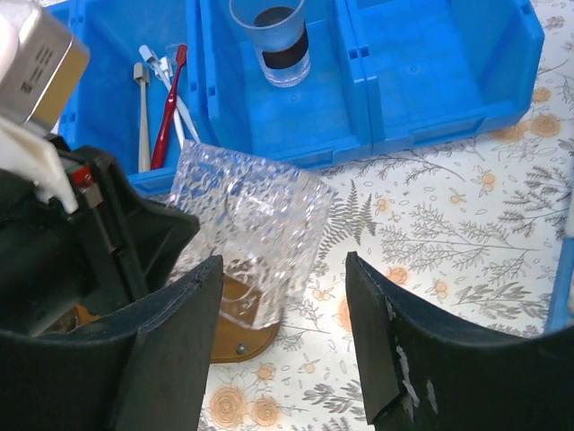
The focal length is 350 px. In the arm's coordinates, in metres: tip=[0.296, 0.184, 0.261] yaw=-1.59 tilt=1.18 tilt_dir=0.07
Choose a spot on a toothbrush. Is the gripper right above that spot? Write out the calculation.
Toothbrush: pixel (160, 150)
Spot straight below the gripper: (335, 304)
Error right in the image ≈ -0.219 m
Error up in the image ≈ 0.195 m
Image right, in the arm's axes = (cos(yaw), sin(yaw)) = (cos(-1.59), sin(-1.59)) = (-0.019, -1.000)
Image up, in the arm's axes = (-sin(yaw), cos(yaw)) = (1.000, -0.019)
Move = error right * image right + error up * image up = -0.219 * (-0.019, -1.000) + 0.195 * (1.000, -0.019) = (0.199, 0.215) m
Target = tip + move = (0.296, 0.184) + (0.199, 0.215) = (0.495, 0.399) m
Distance to move = sqrt(0.199^2 + 0.215^2) = 0.293 m
Lined up (within 0.02 m)? 0.293 >= 0.02, so no
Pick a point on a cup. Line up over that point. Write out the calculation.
Cup: pixel (267, 36)
Spot straight below the gripper: (335, 304)
Error right in the image ≈ -0.054 m
Error up in the image ≈ 0.272 m
Image right, in the arm's axes = (cos(yaw), sin(yaw)) = (cos(-1.59), sin(-1.59)) = (-0.019, -1.000)
Image up, in the arm's axes = (-sin(yaw), cos(yaw)) = (1.000, -0.019)
Move = error right * image right + error up * image up = -0.054 * (-0.019, -1.000) + 0.272 * (1.000, -0.019) = (0.273, 0.049) m
Target = tip + move = (0.296, 0.184) + (0.273, 0.049) = (0.569, 0.233) m
Distance to move = sqrt(0.273^2 + 0.049^2) = 0.277 m
Lined up already (within 0.02 m)? 0.277 >= 0.02, so no
